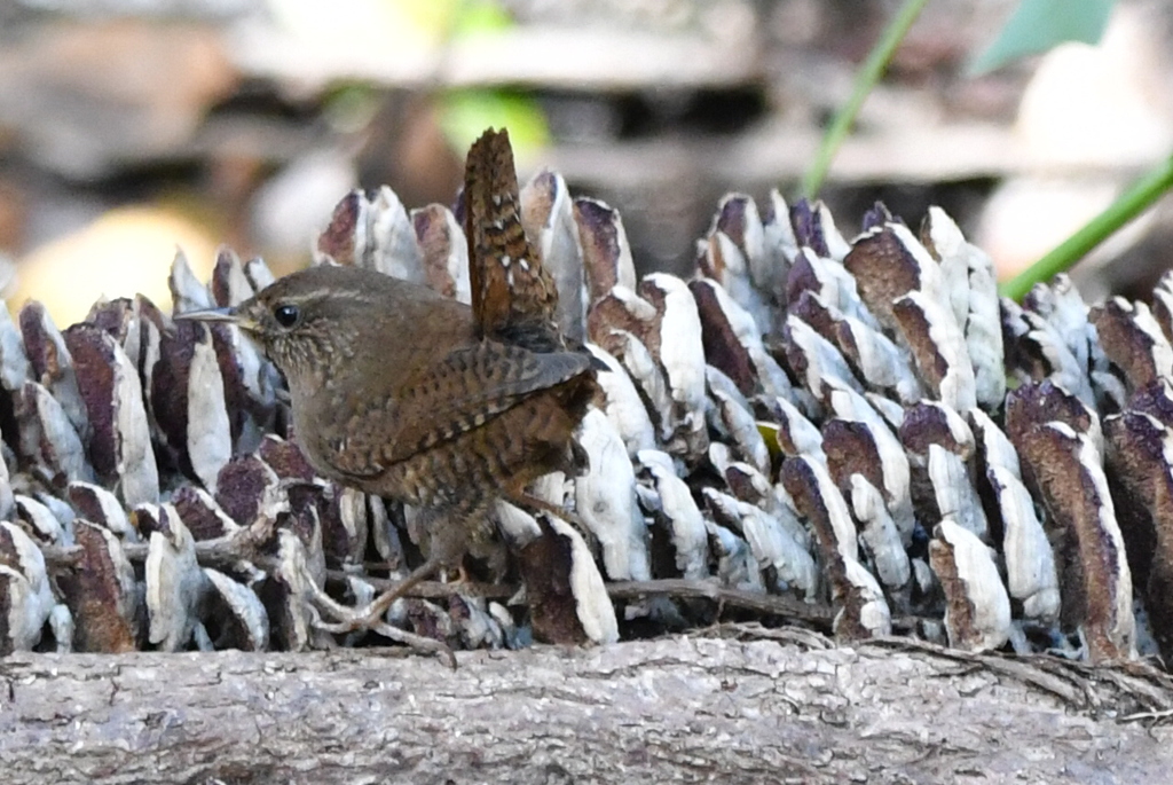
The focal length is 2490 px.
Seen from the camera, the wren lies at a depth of 42.4 centimeters.
